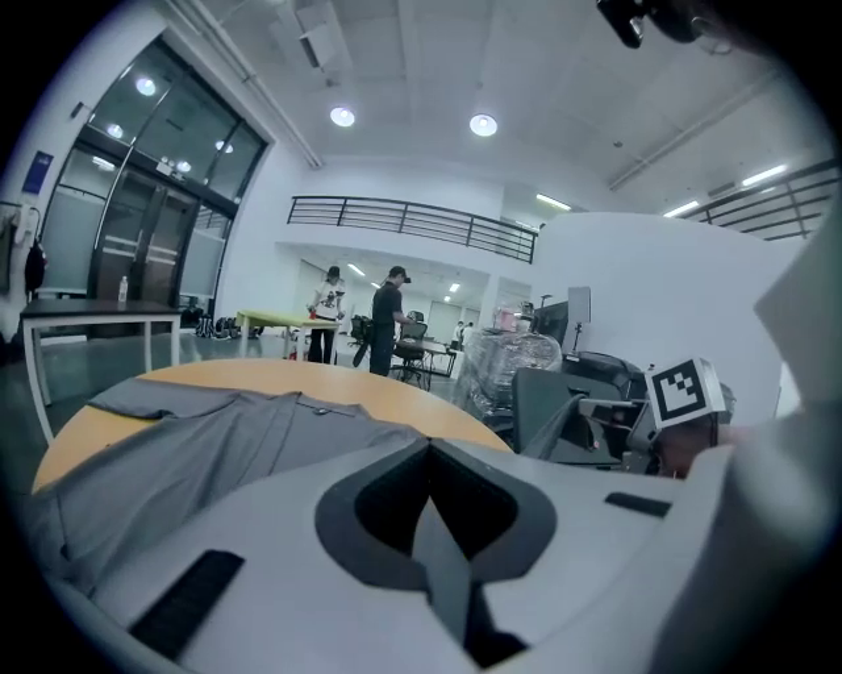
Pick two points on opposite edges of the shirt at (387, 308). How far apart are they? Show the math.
Physical size ≈ 43.4 cm
Opposite edges: (387, 282), (387, 323)
Size in pixels = 323 - 282 = 41 px
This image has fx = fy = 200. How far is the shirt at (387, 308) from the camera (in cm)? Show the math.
Depth = focal length · physical size / size in pixels = 200 · 43.4 / 41 = 211.7 cm
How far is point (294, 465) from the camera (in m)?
0.25
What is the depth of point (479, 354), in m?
1.22
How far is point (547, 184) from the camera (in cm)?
376.1
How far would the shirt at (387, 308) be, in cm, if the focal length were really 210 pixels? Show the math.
Depth = focal length · physical size / size in pixels = 210 · 43.4 / 41 = 222.3 cm
